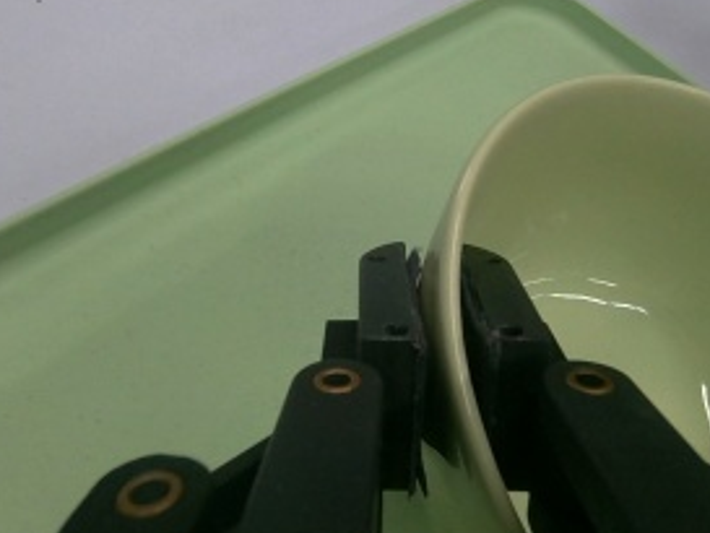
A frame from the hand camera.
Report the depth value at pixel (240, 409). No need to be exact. About 6 inches
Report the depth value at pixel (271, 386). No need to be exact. About 6 inches
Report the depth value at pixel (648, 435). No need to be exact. About 2 inches
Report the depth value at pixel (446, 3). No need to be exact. About 11 inches
